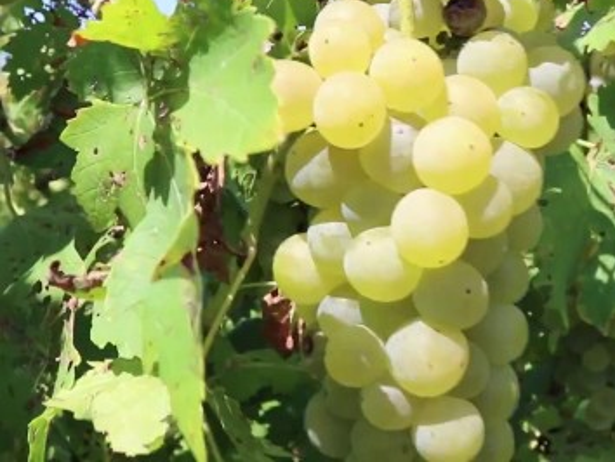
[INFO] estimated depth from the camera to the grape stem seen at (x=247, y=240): 444 millimetres
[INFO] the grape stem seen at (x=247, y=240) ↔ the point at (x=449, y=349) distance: 62 millimetres
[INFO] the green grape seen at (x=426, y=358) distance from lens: 412 millimetres
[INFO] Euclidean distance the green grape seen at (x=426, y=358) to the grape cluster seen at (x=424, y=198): 37 millimetres
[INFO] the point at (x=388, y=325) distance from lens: 424 millimetres
